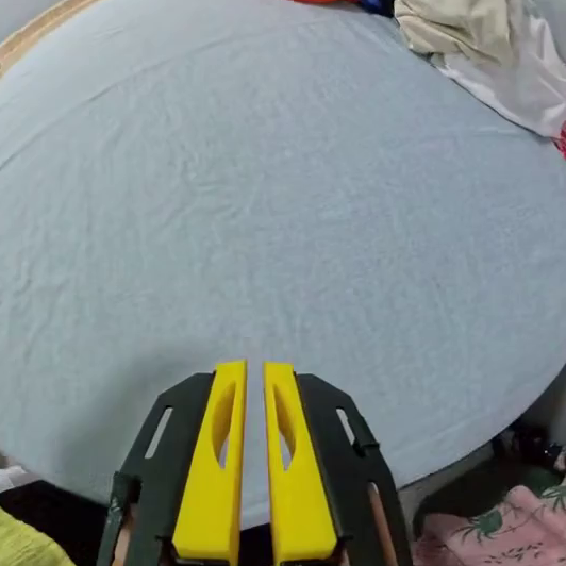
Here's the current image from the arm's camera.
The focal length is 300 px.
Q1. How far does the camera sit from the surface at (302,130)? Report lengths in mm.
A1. 246 mm

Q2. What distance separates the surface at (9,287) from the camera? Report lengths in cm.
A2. 19.7 cm

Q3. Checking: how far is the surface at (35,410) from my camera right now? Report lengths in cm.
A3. 16.1 cm

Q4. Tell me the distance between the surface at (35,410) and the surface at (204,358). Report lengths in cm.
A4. 14.3 cm

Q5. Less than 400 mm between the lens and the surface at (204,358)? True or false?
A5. True

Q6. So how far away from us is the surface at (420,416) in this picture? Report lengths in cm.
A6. 16.9 cm

